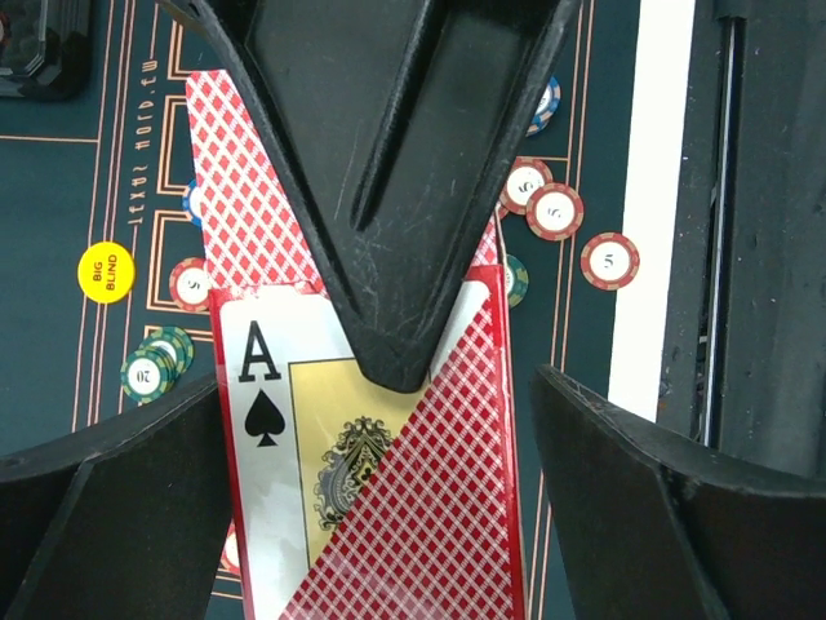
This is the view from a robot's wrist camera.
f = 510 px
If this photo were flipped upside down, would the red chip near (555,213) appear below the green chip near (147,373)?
Yes

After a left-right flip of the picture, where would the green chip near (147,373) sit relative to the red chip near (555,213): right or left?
Right

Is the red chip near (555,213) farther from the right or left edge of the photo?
Left

